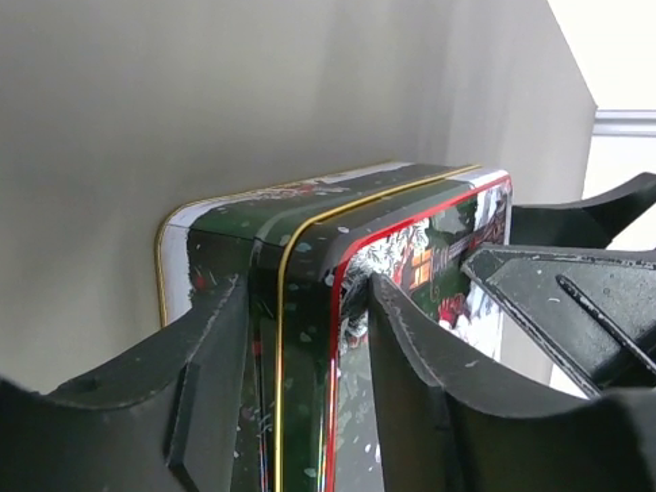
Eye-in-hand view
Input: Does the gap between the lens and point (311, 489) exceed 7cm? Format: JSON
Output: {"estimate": true}
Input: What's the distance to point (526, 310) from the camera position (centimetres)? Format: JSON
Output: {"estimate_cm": 21.5}
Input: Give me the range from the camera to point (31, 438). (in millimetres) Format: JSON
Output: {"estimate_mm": 32}
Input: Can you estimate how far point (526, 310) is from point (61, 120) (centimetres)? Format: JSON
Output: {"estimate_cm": 18.0}
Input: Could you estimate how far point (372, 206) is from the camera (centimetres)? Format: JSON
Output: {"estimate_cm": 17.1}
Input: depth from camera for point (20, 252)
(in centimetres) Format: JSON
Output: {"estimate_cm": 13.6}
